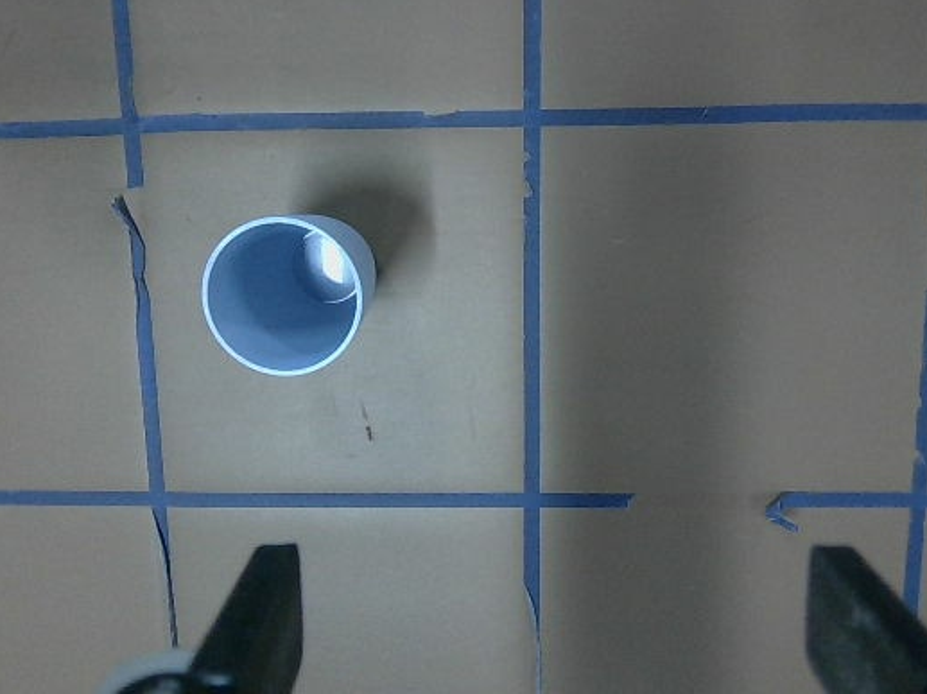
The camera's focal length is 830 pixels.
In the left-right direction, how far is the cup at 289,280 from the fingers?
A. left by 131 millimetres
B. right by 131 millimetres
A
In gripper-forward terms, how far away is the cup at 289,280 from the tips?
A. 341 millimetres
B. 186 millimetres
A
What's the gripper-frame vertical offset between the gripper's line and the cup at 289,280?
up by 11 millimetres
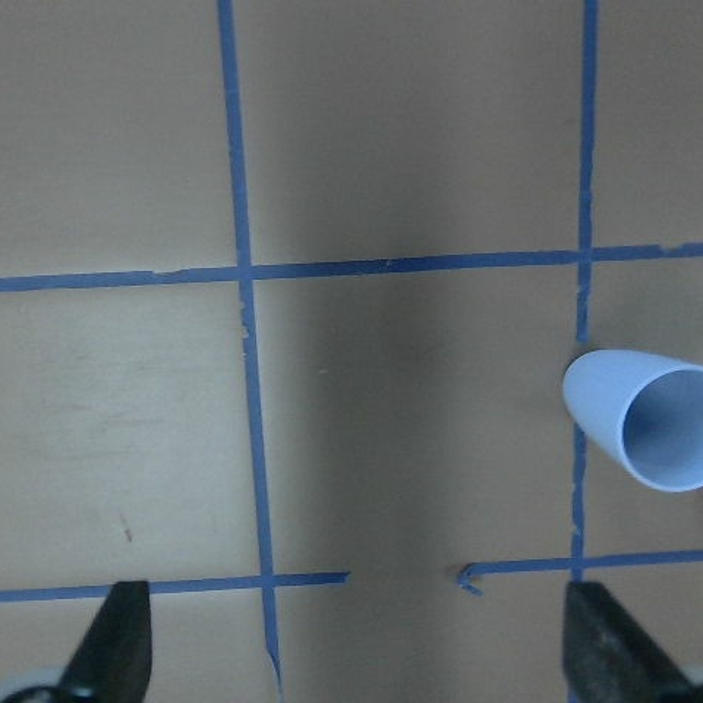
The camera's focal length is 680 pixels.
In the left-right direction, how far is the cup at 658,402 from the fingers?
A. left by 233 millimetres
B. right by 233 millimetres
B
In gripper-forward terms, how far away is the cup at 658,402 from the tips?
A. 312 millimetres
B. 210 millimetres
A
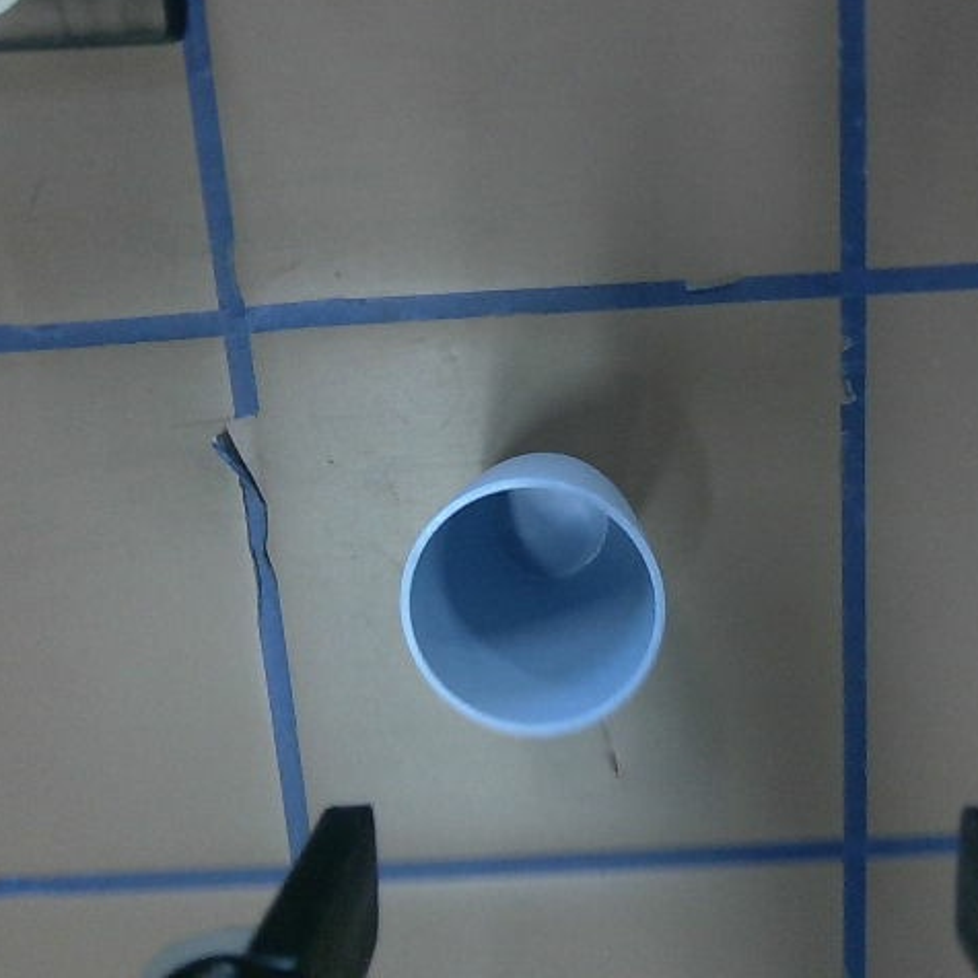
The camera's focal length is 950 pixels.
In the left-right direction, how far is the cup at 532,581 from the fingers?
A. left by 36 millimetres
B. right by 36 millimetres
A
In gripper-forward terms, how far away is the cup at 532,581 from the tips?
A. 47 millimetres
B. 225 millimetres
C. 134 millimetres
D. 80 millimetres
B
